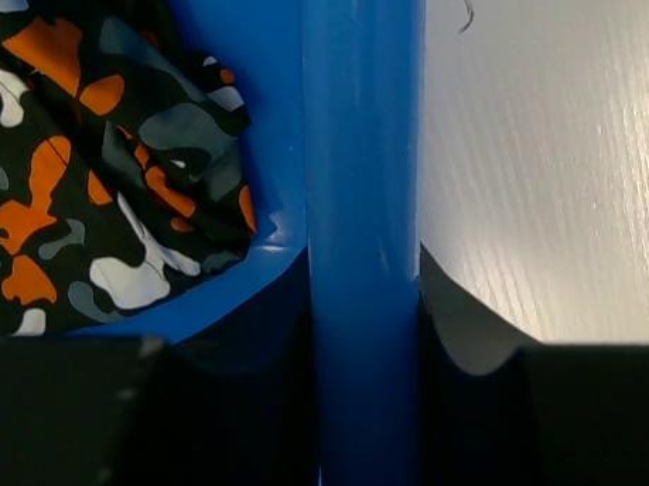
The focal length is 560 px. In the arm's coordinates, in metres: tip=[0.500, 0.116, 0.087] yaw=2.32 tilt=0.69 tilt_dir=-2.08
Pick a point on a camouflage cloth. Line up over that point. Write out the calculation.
Camouflage cloth: pixel (85, 197)
Spot straight below the gripper: (411, 185)
Gap right in the picture ~ -0.114 m
Gap up in the picture ~ -0.001 m
Picture right, in the arm's axes = (cos(yaw), sin(yaw)) = (cos(2.32), sin(2.32)) = (-0.681, 0.732)
Picture up, in the arm's axes = (-sin(yaw), cos(yaw)) = (-0.732, -0.681)
Move = gap right * picture right + gap up * picture up = -0.114 * (-0.681, 0.732) + (-0.001) * (-0.732, -0.681) = (0.078, -0.083) m
Target = tip + move = (0.500, 0.116) + (0.078, -0.083) = (0.578, 0.033) m
Distance to move = sqrt(0.078**2 + (-0.083)**2) = 0.114 m
Lined up already (within 0.02 m)? 0.114 >= 0.02, so no
